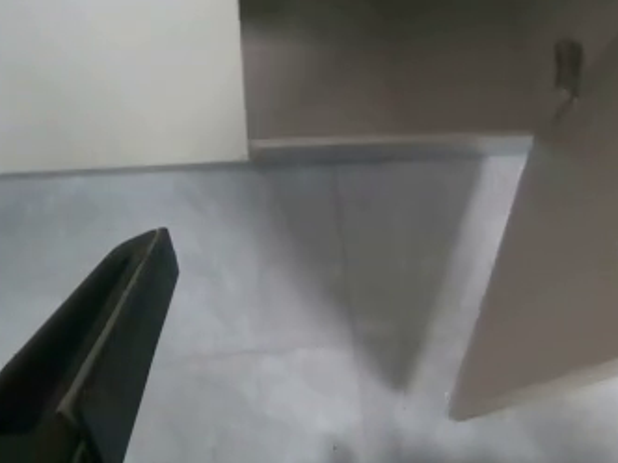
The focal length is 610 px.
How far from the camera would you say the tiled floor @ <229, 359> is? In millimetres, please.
about 788 mm
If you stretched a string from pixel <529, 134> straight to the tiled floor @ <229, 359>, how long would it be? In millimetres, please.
about 502 mm
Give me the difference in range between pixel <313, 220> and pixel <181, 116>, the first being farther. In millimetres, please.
about 209 mm
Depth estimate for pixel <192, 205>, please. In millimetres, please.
about 865 mm
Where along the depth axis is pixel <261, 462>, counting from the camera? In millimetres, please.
about 735 mm
